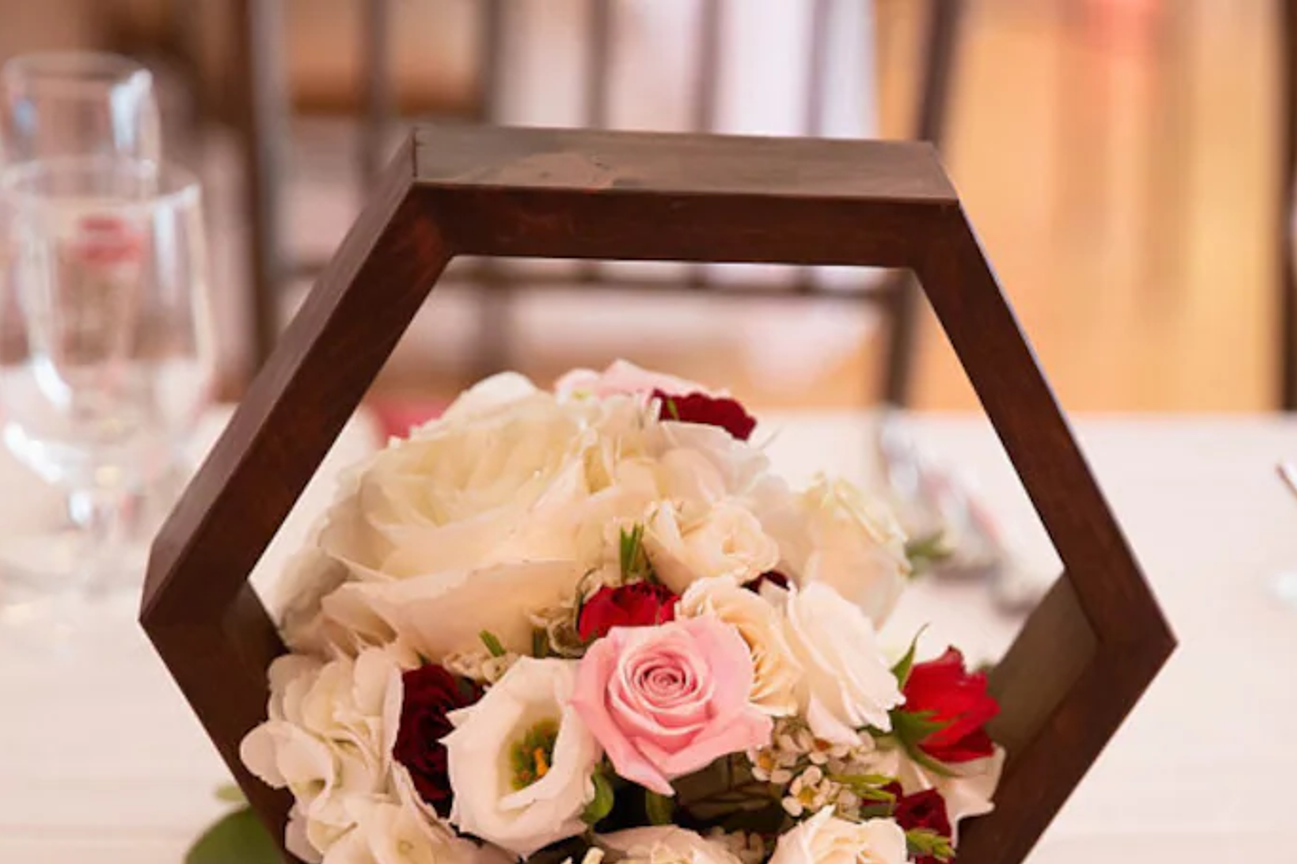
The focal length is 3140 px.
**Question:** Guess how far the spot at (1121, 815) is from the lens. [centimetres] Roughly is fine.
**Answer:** 104 cm

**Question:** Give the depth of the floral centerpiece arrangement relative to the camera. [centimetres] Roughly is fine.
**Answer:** 81 cm

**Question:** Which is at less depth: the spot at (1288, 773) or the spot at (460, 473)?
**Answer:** The spot at (460, 473)

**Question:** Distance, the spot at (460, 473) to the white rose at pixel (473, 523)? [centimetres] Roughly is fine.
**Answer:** 4 cm

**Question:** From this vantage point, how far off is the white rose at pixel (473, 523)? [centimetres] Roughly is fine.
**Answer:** 80 cm

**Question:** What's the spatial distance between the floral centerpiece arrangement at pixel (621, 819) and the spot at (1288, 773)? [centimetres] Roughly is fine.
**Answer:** 35 cm

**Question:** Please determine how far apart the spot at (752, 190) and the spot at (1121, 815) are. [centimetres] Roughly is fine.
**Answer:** 33 cm

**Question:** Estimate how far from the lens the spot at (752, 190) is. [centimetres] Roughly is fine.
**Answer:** 79 cm

